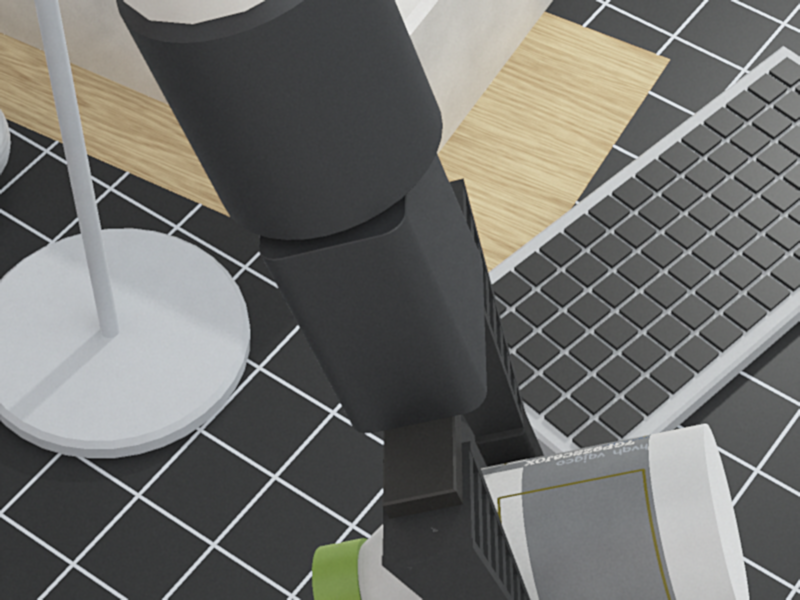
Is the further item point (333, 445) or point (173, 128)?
point (173, 128)

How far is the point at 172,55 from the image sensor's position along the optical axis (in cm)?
38.1

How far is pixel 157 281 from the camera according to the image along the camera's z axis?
3.328ft

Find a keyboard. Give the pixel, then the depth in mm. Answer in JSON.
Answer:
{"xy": [663, 273], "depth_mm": 1014}

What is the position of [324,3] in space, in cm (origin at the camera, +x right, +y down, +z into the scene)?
(-1.5, -5.8, 37.6)

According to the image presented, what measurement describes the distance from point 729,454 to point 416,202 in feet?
1.877

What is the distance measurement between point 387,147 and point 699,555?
6.28 inches

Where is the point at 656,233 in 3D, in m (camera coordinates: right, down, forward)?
(0.137, -0.036, 1.035)

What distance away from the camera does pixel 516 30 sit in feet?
3.695

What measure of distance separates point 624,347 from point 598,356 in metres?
0.016

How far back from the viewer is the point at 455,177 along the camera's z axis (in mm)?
1078

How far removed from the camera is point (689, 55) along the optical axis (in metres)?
1.137

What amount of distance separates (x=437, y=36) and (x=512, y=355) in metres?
0.173

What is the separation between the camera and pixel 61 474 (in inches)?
37.68

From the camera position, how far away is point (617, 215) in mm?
1039

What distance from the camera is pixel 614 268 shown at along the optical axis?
1020mm

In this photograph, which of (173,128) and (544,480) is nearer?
(544,480)

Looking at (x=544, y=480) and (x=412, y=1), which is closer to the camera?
(x=544, y=480)
